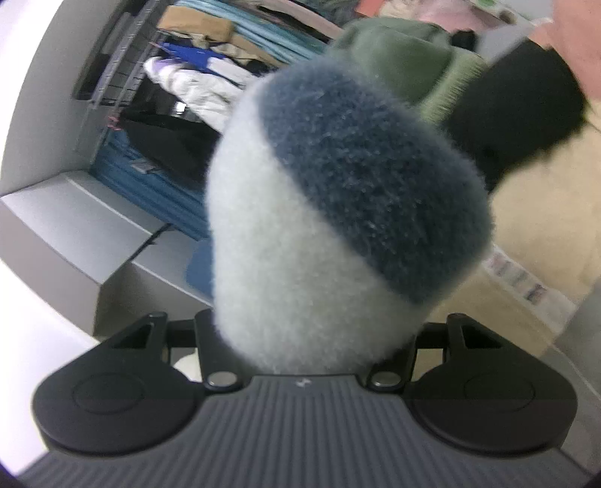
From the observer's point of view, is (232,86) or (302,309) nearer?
(302,309)

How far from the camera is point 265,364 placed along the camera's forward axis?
0.227 ft

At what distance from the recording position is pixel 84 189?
1814 mm

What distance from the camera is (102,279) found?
4.220 ft

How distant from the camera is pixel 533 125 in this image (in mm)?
211

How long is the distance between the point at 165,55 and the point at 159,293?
1.556m

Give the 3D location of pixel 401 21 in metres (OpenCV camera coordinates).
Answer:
(0.197, -0.433, 0.420)

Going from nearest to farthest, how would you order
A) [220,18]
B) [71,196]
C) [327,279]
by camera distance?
[327,279] → [220,18] → [71,196]

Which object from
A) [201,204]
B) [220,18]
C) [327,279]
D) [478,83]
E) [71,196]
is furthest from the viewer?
[201,204]

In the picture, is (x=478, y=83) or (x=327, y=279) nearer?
(x=327, y=279)

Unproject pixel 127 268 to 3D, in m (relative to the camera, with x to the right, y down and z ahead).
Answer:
(-1.225, 0.242, 1.635)

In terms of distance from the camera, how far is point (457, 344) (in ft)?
0.214

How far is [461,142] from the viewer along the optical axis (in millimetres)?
298

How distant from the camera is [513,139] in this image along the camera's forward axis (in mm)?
235

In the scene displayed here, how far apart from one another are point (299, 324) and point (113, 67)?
2.103 metres

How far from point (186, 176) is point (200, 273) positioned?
654 mm

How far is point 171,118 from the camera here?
137.8cm

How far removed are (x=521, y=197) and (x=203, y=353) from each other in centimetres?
31.7

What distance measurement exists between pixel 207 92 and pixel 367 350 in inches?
57.40

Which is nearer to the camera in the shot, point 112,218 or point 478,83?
point 478,83

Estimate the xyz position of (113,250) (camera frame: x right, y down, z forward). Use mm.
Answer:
(-1273, 115, 1533)

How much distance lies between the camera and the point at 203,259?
1.713 metres
